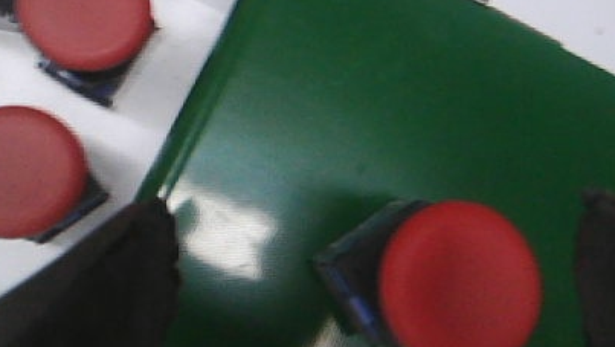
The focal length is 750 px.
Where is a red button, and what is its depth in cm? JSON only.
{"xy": [460, 272], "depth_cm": 18.1}
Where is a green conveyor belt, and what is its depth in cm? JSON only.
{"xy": [359, 86], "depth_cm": 25.4}
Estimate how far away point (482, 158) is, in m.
0.262
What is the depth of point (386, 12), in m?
0.261
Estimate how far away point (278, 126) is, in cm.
24.4
